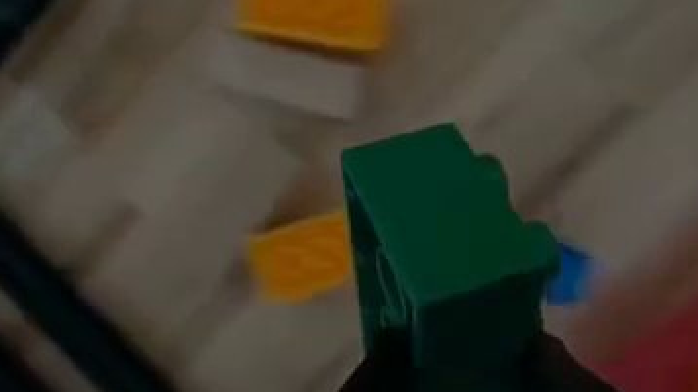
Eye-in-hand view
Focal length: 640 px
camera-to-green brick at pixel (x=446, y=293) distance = 3.3 in
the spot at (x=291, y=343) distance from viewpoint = 12.5 in
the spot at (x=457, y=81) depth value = 11.6 in
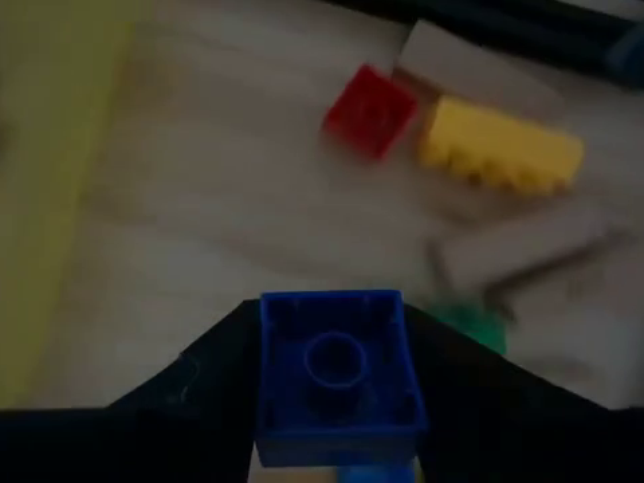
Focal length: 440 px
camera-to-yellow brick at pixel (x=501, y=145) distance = 7.5 in
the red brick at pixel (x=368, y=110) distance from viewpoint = 7.8 in
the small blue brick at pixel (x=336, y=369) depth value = 3.6 in
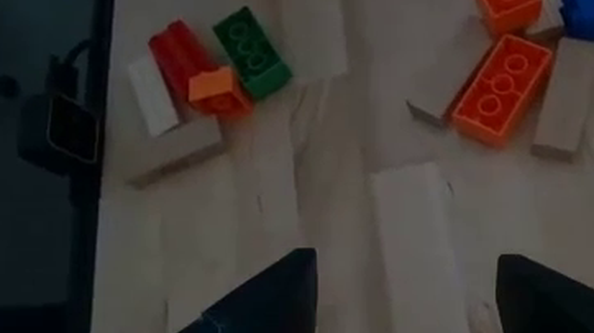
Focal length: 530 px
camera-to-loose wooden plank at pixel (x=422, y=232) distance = 12.3 in
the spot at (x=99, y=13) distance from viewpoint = 18.9 in
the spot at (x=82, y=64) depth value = 18.1 in
